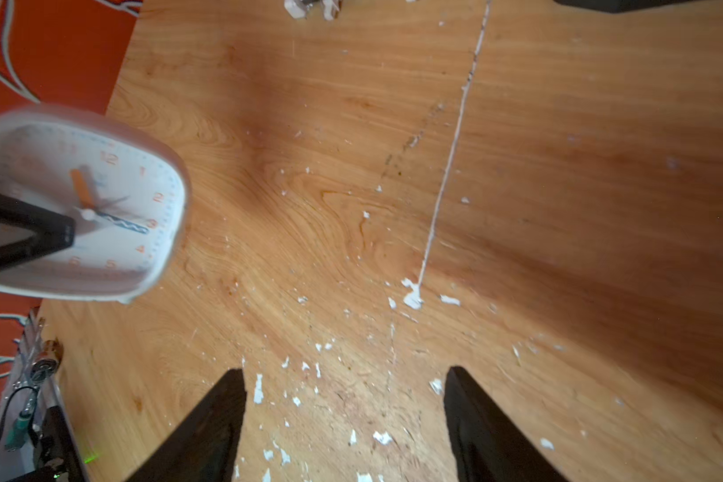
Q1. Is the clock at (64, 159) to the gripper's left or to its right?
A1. Left

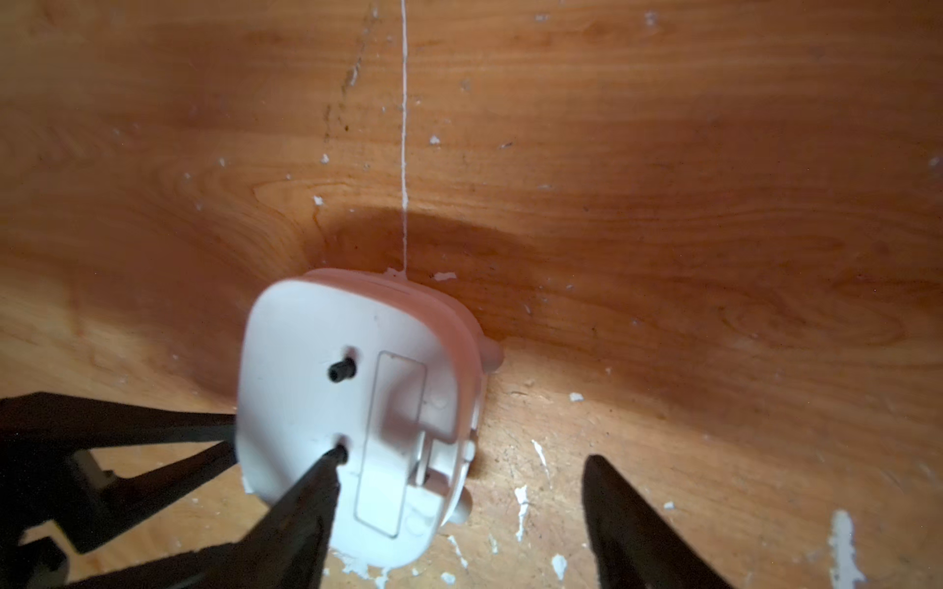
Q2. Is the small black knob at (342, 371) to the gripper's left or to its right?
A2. Left

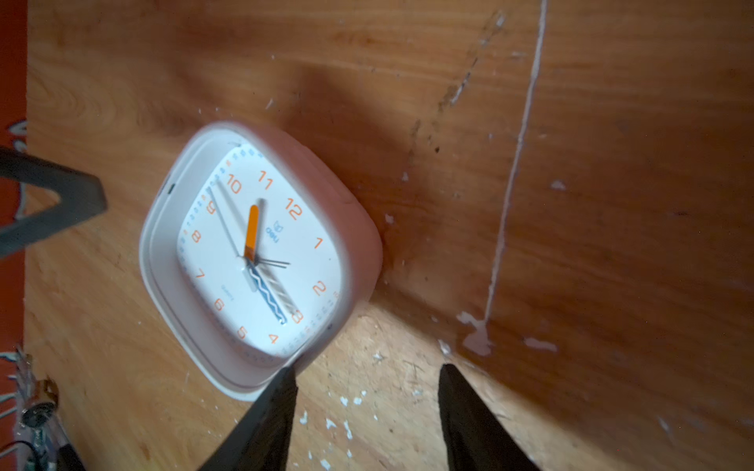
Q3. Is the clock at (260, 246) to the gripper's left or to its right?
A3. Left

